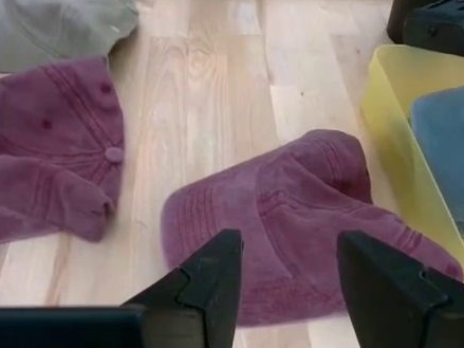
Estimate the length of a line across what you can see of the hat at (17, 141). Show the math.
Physical size ~ 14.0 cm
Edge pixels: (14, 75), (22, 237)
Size in pixels = sqrt((22 - 14)**2 + (237 - 75)**2) = 162 px
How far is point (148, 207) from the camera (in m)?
0.305
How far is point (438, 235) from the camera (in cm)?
27.7
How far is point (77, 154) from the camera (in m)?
0.317
